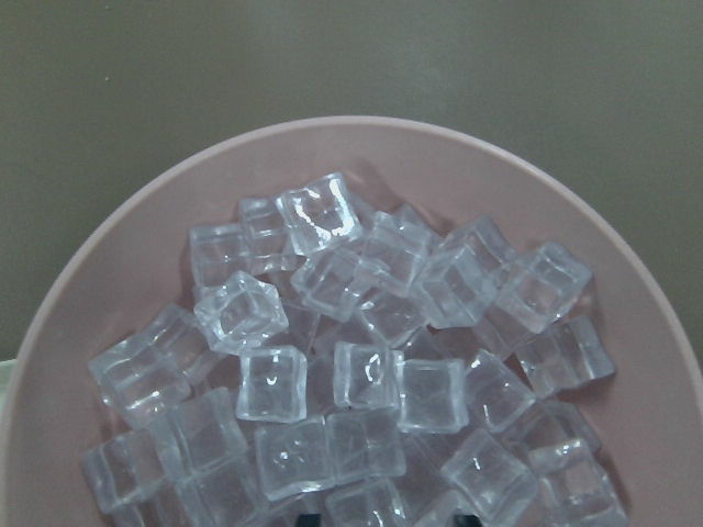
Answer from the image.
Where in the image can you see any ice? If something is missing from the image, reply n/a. (364, 374)
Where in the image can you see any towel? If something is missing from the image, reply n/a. n/a
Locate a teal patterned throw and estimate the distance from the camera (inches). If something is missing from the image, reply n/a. n/a
